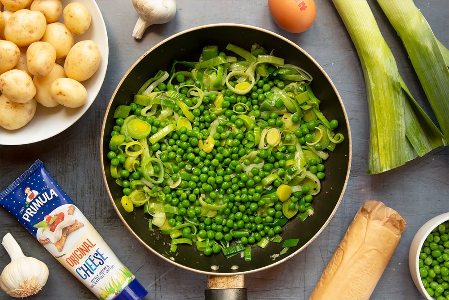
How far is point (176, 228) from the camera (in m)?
0.817
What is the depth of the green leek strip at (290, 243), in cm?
81.3
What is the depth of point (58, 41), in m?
0.774
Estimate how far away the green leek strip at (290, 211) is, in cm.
82.1
